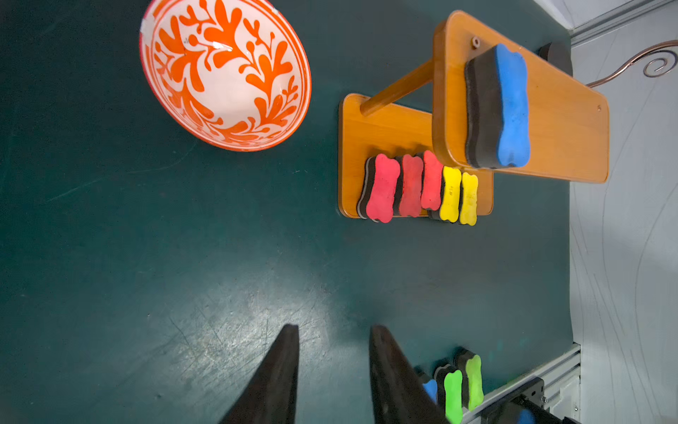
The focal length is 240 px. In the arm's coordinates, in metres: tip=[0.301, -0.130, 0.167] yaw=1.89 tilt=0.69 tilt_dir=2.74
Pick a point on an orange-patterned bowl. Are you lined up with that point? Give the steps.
Orange-patterned bowl: pixel (224, 60)
Spot straight below the gripper: (258, 264)
Gap right in the image: about -0.033 m
Gap up in the image: about 0.171 m
Image right, in the arm's axes = (cos(yaw), sin(yaw)) = (cos(1.89), sin(1.89)) = (-0.314, 0.949)
Image up, in the arm's axes = (-sin(yaw), cos(yaw)) = (-0.949, -0.314)
Move = gap right * image right + gap up * image up = -0.033 * (-0.314, 0.949) + 0.171 * (-0.949, -0.314) = (-0.152, -0.085) m
Goal = tip + move = (0.301, -0.130) + (-0.152, -0.085) = (0.149, -0.215) m
Distance to move = sqrt((-0.152)^2 + (-0.085)^2) = 0.174 m
Lined up (within 0.02 m)? 0.174 >= 0.02, so no
